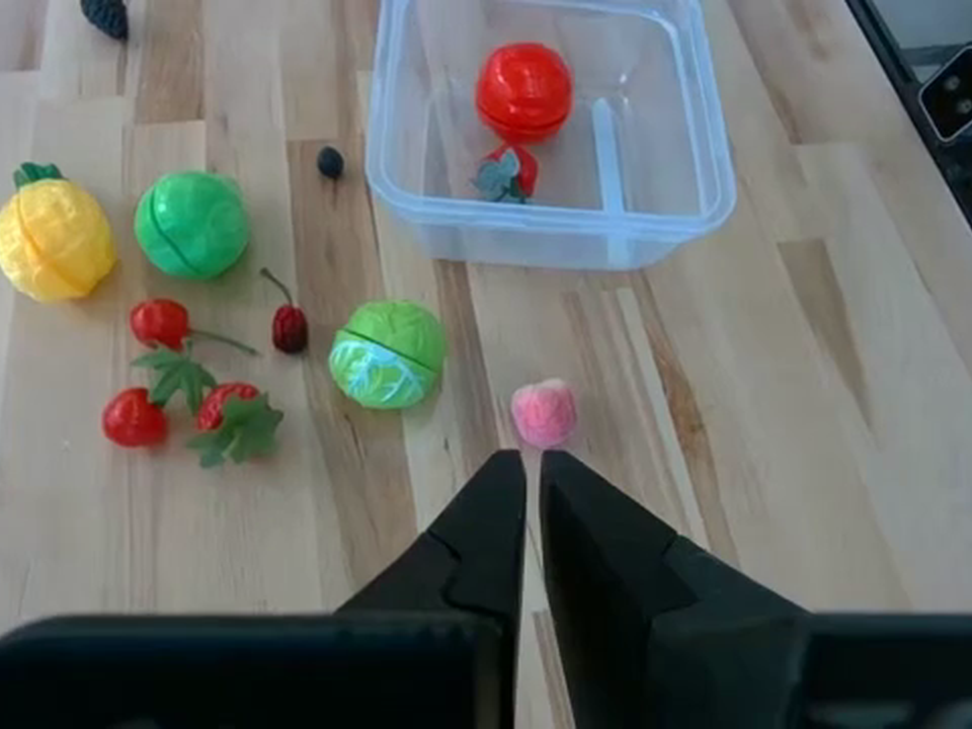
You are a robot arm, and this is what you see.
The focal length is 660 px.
Cutting the photo along a vertical line between the light green striped ball at (387, 353) and the plain green ball at (193, 223), which half, right or left, would the plain green ball at (193, 223) end up in?
Left
Pushing the light green striped ball at (387, 353) in a straight line until it touches the plain green ball at (193, 223): which way does the light green striped ball at (387, 353) travel in the camera's view, right or left?
Left
Pick the item nearer the photo's left edge: the yellow fruit at (53, 235) or the round red fruit at (521, 90)?
The yellow fruit
An instruction says 'move ___ from the yellow fruit at (53, 235) to reach the strawberry at (509, 173)' in the camera's view. Which word would make it wrong, right or left?
Left
